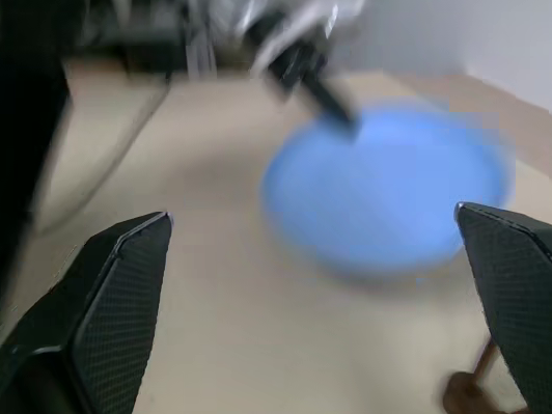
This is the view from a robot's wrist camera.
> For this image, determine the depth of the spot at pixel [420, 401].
about 25.1 centimeters
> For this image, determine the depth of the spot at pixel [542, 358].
about 7.0 centimeters
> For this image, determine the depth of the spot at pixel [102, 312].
about 6.4 centimeters
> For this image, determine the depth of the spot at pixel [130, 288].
about 7.4 centimeters
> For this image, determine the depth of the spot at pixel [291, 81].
about 33.1 centimeters
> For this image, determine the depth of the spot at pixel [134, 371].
about 7.5 centimeters
